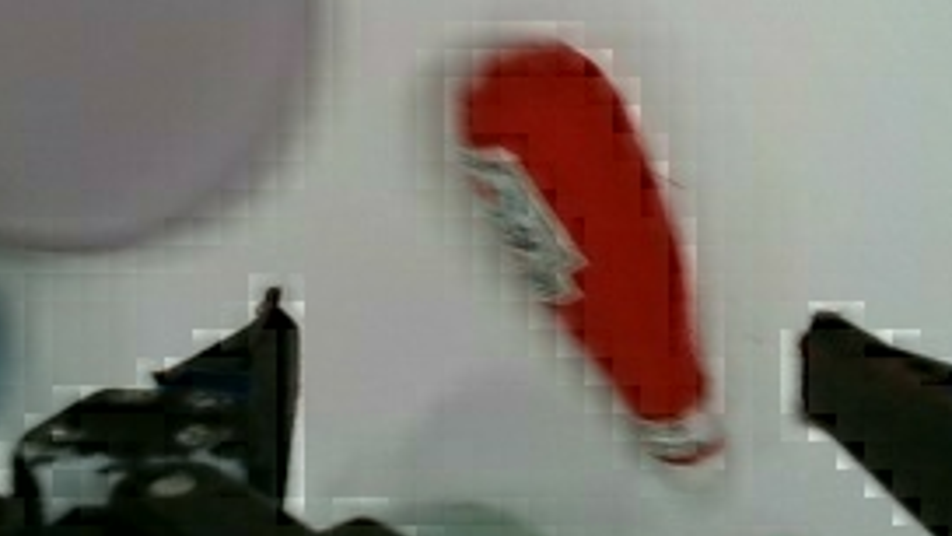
Question: Along the viewing direction, how far away is the thing at x=589, y=243 (meters)?
Answer: 0.437

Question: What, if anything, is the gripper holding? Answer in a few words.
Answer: Nothing, it is open.

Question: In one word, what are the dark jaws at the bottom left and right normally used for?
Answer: Gripping

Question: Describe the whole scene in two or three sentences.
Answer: A shiny red object with silvery patches lies on a pale surface, between two dark gripper jaws at the lower left and right. Part of a rounded, greyish-purple object shows in the top left corner. The picture is blurry and blocky.

Question: the thing at x=589, y=243 how wide
Give it in meters.
Answer: 0.060

